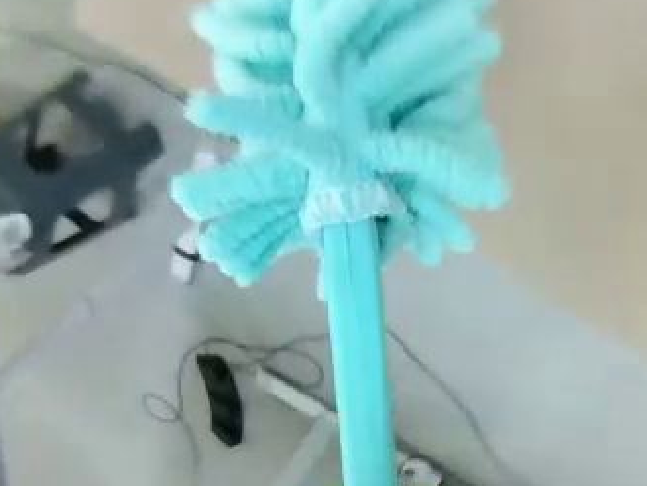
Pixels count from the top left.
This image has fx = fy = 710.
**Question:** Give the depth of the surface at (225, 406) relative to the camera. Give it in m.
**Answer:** The surface at (225, 406) sits about 2.094 meters away.

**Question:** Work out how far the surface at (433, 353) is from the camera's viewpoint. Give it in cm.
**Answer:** About 167.2 centimeters.

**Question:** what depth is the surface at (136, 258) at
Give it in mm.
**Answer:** Estimated at 1988 millimeters.

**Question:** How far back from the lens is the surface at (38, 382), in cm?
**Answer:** Somewhere near 264.8 centimeters.

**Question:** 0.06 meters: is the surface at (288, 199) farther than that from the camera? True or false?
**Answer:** true

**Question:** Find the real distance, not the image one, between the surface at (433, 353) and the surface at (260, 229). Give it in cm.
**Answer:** 158.7 centimeters

